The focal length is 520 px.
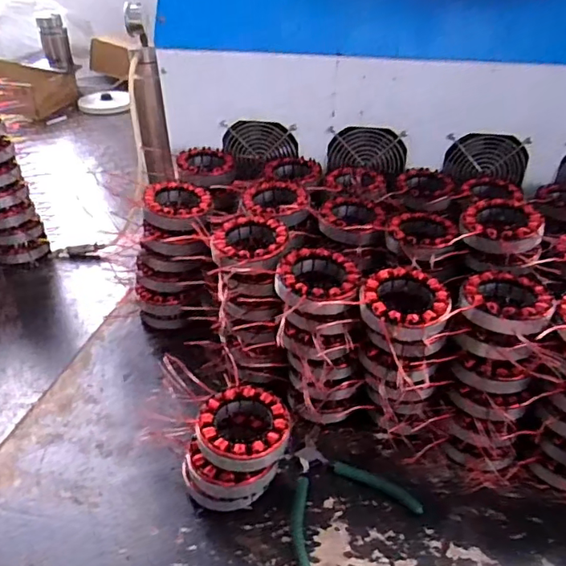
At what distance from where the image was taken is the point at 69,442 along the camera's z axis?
0.573 metres

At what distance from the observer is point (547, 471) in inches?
20.29

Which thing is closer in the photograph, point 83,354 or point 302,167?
point 83,354

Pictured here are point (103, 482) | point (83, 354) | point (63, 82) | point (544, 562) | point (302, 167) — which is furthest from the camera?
point (63, 82)

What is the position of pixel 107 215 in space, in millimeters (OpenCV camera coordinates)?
(-337, -129, 1021)

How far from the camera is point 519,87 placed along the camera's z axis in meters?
0.679

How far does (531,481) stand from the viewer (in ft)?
1.743

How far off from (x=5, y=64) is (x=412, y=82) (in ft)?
4.555

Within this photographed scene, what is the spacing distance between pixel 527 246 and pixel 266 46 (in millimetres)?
491

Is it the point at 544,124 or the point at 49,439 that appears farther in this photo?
the point at 544,124

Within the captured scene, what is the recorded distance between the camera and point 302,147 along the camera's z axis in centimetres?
77.2

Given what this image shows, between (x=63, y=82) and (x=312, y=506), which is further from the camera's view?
(x=63, y=82)

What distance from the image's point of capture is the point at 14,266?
0.862 metres

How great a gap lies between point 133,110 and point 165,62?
0.321ft

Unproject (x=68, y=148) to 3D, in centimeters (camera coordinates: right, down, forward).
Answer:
(-53.6, -33.7, 133.5)

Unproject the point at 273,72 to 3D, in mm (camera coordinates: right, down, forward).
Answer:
(-13, -292, 733)

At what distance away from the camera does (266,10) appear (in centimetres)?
77.5

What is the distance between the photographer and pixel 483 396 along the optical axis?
0.506m

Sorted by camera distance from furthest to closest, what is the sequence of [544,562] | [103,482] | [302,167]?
[302,167] → [103,482] → [544,562]

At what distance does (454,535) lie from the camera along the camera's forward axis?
484 millimetres

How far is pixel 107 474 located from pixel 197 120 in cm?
51.0

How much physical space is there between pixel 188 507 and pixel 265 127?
0.526 meters

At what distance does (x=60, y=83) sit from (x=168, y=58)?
90.4cm
